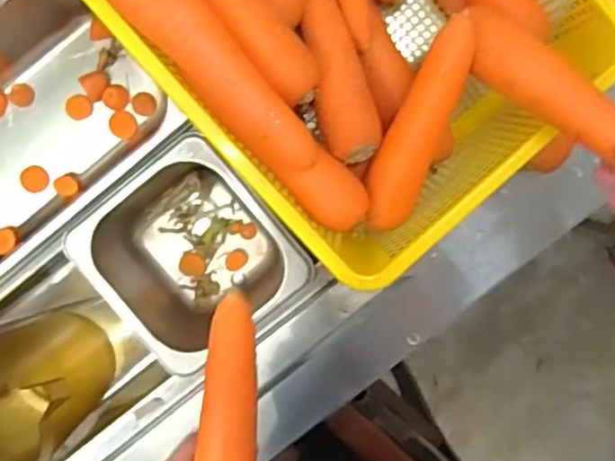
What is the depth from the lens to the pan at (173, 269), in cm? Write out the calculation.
Opposite edges: (135, 175), (268, 323)
Physical span across the line of sight ≈ 18.9 cm
Apparent span = √((268 − 135)² + (323 − 175)²) = 199 px
Focal length ≈ 650 px
Depth = focal length × physical span / apparent span = 650 × 18.9 / 199 = 61.7 cm
